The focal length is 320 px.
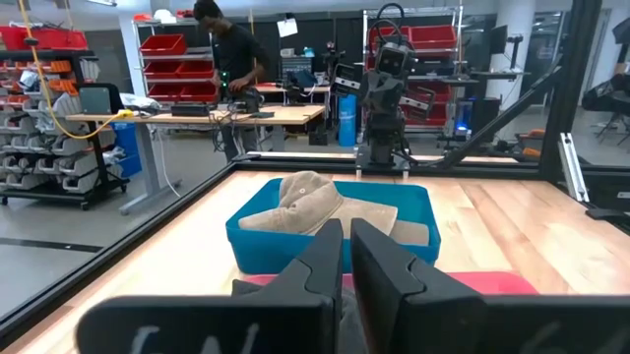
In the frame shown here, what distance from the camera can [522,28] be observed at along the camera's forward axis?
13.491 feet

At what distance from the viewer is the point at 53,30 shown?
2.387 metres

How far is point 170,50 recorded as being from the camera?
4399mm

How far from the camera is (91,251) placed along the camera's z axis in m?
2.294

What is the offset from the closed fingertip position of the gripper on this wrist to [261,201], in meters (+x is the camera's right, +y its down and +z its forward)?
(-0.097, 0.014, 0.383)

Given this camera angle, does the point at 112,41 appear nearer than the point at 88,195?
No

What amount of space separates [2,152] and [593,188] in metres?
4.108

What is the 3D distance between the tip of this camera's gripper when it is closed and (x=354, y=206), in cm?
31.4

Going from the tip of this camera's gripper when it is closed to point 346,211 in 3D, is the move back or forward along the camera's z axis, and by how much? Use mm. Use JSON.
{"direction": "forward", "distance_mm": 299}

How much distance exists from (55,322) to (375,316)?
16.38 inches

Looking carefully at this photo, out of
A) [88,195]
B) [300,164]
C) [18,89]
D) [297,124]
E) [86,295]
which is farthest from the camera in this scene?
[88,195]

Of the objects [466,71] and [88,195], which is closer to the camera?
[88,195]

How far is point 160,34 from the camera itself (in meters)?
4.707

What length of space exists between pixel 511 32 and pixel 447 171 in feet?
14.863

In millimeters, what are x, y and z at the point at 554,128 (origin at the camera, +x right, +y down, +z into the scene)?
(517, -112, 687)

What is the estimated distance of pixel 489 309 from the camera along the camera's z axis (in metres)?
0.036

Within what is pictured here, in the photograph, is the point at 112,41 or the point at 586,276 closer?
the point at 586,276

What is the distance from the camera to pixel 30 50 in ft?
7.610

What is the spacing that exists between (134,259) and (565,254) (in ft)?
1.994

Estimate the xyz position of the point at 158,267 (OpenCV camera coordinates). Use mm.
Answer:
(-215, 120, 430)

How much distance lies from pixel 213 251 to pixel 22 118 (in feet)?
10.899

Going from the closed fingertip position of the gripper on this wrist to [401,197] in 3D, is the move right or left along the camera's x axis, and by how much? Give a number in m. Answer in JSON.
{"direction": "right", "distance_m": 0.119}

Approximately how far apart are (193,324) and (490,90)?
504.5 cm

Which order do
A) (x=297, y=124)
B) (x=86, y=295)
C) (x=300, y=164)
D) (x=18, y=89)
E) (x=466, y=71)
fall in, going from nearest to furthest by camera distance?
1. (x=86, y=295)
2. (x=300, y=164)
3. (x=297, y=124)
4. (x=18, y=89)
5. (x=466, y=71)

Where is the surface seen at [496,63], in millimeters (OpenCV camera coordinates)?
(2441, -1589, 4308)

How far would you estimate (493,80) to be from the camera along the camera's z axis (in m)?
4.268

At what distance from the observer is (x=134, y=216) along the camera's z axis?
2.832 meters
